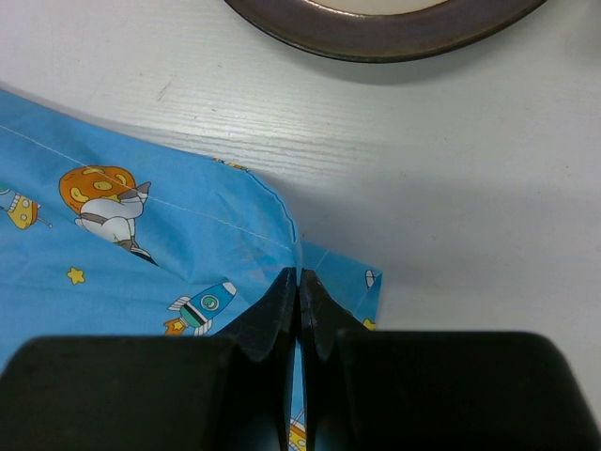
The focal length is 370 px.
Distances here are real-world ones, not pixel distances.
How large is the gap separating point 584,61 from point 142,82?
0.248 meters

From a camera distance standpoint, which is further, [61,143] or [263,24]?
[61,143]

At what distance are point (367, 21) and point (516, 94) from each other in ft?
0.304

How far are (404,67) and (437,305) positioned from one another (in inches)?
5.47

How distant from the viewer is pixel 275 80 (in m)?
0.212

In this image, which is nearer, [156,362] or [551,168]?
[156,362]

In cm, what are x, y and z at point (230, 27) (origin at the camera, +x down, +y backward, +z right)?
(-11.2, -21.1, -3.8)

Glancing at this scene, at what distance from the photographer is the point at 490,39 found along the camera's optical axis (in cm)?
20.0

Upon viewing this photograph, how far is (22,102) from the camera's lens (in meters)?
0.222

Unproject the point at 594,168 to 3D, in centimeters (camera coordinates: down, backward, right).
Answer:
(-3.1, -20.3, 16.5)

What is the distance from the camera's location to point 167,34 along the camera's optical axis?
214mm

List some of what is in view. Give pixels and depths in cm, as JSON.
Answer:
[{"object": "cloth", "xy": [142, 244], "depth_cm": 21.6}]

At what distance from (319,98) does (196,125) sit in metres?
0.074

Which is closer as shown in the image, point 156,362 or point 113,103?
point 156,362

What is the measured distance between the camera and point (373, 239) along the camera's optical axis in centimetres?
21.8

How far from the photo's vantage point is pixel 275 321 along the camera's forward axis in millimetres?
88

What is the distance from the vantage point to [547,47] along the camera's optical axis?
7.77 inches

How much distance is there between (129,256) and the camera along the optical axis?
0.223 meters
